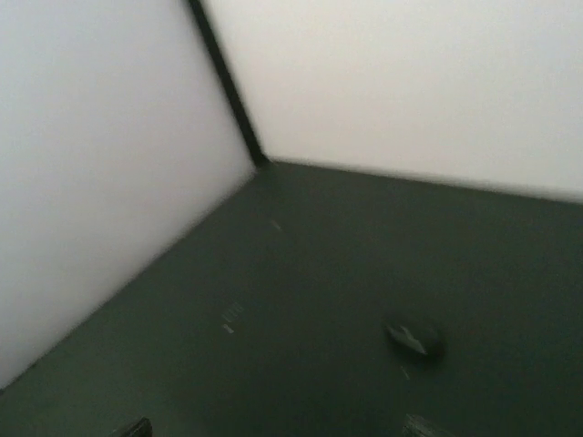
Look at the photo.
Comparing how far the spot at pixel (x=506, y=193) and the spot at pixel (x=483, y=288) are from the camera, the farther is the spot at pixel (x=506, y=193).
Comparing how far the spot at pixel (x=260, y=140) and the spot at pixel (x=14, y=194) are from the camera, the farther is the spot at pixel (x=260, y=140).
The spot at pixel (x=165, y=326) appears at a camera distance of 59.7 centimeters.
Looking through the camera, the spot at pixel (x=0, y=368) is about 64.9 centimeters away.
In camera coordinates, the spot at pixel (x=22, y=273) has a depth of 64.9 centimeters.
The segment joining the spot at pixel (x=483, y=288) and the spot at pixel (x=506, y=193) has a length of 18.6 centimeters.
